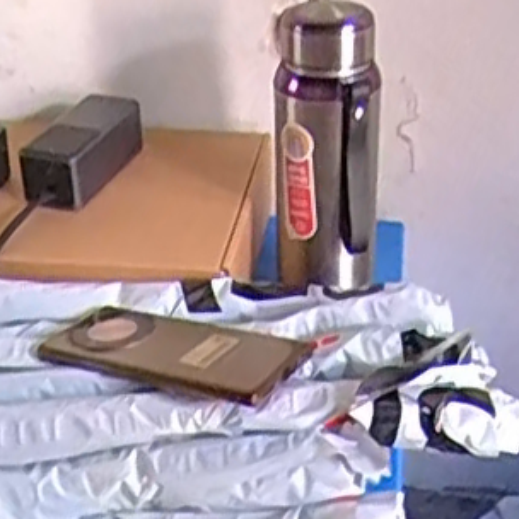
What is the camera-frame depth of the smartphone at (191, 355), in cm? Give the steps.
Opposite edges: (50, 334), (289, 376)
Physical size across the line of sight ≈ 15.5 cm
Apparent size = √((289 − 50)² + (376 − 334)²) = 243 px
Focal length ≈ 980 px
Depth = focal length × physical size / apparent size = 980 × 15.5 / 243 = 62.5 cm
